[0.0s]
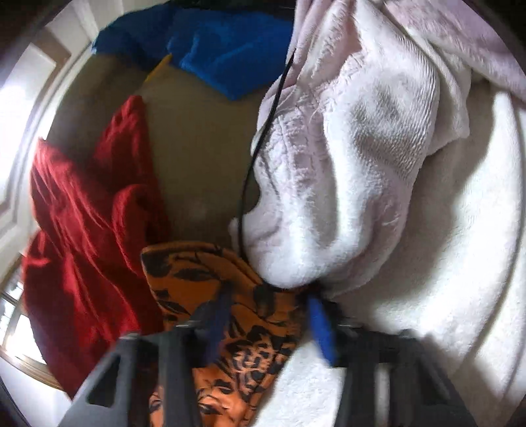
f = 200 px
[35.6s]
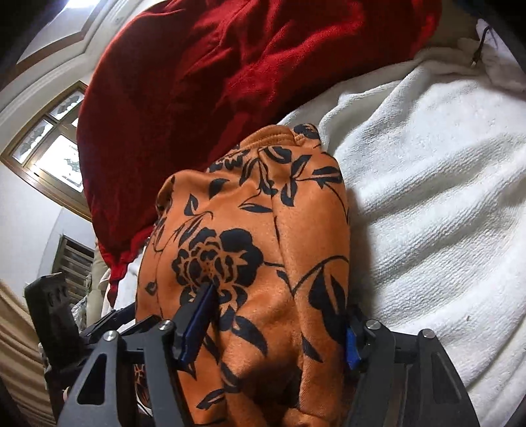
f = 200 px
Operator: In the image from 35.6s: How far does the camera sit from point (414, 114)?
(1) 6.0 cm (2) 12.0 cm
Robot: 2
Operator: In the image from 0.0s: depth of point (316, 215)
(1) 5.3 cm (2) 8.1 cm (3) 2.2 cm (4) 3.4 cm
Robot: 2
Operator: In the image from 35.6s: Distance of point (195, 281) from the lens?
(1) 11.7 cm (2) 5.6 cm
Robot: 1
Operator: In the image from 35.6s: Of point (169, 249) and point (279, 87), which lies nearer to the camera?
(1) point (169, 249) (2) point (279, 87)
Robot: 1
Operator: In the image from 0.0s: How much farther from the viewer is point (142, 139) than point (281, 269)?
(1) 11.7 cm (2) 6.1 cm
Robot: 2
